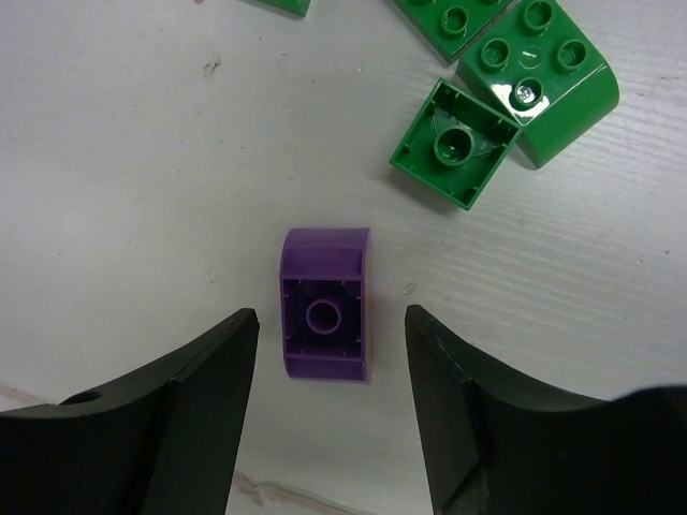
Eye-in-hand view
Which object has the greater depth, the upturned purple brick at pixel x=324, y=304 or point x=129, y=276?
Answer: point x=129, y=276
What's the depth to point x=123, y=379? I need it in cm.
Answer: 9
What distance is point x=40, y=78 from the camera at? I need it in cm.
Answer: 19
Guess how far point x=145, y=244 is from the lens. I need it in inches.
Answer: 7
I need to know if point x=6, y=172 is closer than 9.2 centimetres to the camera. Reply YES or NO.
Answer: NO
